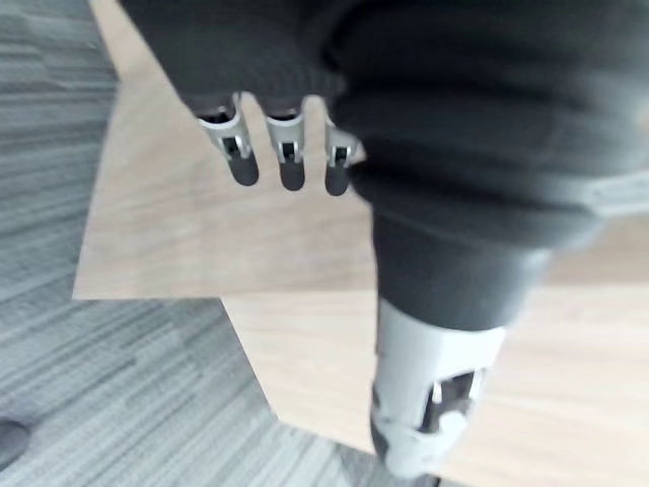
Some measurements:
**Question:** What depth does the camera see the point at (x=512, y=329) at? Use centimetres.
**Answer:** 33.2 centimetres

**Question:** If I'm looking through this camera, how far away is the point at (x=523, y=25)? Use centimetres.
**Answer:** 6.1 centimetres

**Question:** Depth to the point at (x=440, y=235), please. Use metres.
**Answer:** 0.065 metres

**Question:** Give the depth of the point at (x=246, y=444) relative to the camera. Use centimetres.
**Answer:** 75.6 centimetres

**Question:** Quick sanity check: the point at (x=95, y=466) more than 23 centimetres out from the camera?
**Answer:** yes

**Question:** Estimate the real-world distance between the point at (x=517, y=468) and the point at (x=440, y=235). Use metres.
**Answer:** 0.500 metres

